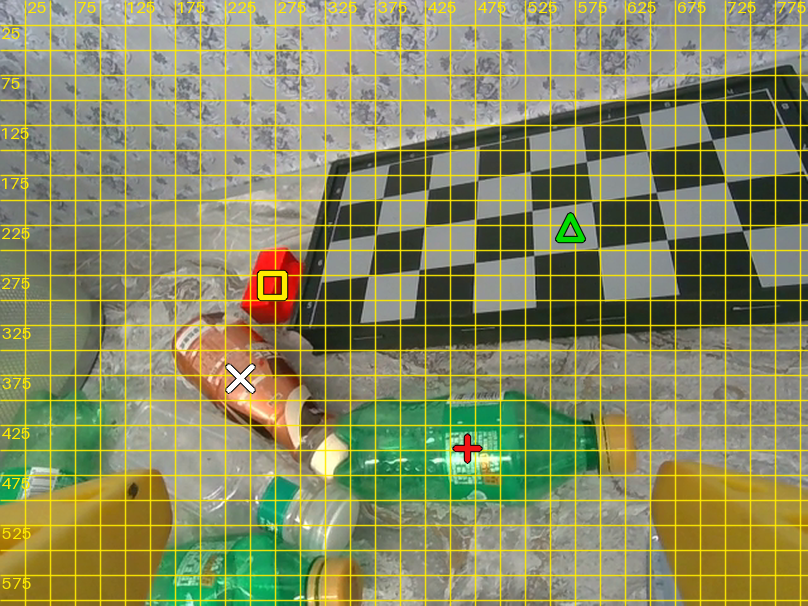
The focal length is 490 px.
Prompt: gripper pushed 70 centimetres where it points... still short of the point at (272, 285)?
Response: no

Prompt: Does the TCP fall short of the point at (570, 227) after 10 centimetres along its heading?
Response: yes

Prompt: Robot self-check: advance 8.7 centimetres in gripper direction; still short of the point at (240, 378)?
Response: yes

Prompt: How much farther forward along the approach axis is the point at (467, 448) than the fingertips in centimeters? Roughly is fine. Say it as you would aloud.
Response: twelve centimetres

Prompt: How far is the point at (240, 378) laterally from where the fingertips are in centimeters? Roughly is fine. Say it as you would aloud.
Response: left eleven centimetres

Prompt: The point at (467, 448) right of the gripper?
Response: yes

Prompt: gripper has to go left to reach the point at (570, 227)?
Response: no

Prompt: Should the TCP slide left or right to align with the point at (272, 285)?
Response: left

